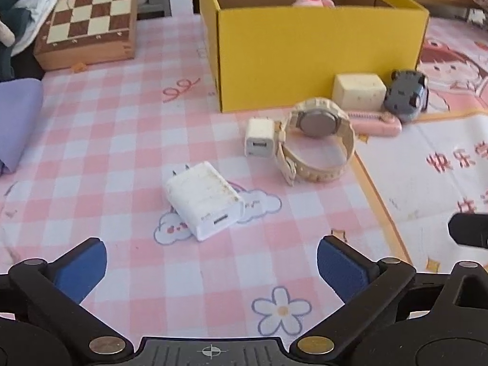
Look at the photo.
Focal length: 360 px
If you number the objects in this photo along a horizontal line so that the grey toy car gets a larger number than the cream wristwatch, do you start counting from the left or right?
left

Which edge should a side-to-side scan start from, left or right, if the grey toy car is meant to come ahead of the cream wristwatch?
right

